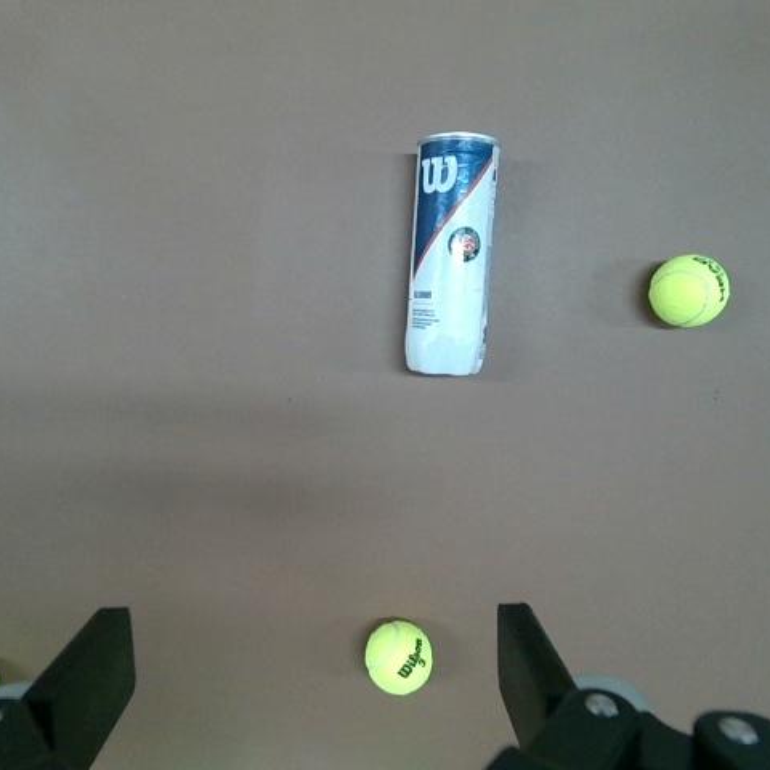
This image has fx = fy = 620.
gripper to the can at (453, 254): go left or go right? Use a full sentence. Relative to the end effector, the can at (453, 254) falls on the right.
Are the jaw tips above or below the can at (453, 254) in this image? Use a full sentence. The jaw tips appear below the can at (453, 254) in the image.
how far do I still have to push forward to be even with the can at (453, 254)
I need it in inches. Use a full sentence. Moving straight along its axis, the tool tip reaches the level of the can at (453, 254) after 15.5 in.
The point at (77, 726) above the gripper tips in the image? No.
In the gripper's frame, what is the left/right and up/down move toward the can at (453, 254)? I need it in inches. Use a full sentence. It's 3.9 in right and 5.2 in up in the gripper's frame.
